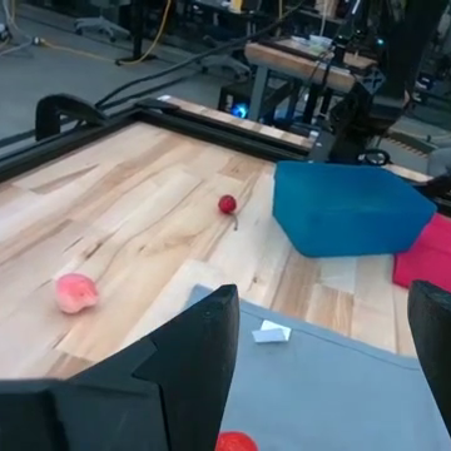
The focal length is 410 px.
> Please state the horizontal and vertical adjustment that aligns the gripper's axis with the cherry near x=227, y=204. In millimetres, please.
left: 83 millimeters; down: 88 millimeters
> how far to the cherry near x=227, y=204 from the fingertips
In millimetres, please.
406 millimeters
